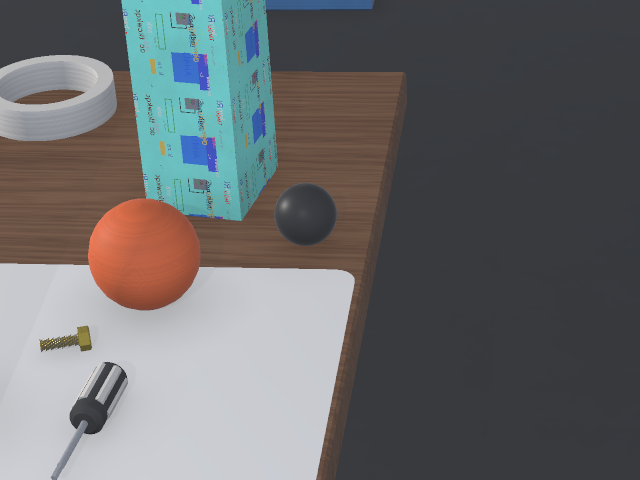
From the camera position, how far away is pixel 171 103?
40.84 inches

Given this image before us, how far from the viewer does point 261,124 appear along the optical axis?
3.561 ft

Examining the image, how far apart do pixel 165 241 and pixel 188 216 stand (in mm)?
136

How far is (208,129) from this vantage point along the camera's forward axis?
103.9 centimetres

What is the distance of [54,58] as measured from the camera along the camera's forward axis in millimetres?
1254

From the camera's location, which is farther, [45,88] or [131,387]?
[45,88]

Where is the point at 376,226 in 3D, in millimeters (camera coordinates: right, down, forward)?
(37, -9, 1062)

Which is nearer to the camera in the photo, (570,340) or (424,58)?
(570,340)

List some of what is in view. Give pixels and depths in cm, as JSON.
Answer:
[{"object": "ball", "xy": [305, 214], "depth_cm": 101.1}]

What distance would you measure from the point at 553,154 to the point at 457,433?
0.708 metres

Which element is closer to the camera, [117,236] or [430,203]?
[117,236]

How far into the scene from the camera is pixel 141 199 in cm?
96.4

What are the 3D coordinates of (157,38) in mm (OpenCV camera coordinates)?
(-101, -126, 1016)

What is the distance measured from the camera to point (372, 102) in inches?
47.69

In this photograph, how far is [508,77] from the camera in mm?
2720

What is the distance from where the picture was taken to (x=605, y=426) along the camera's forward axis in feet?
6.203

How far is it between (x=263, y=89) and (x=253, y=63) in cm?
2.9

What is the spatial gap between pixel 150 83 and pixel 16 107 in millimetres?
185
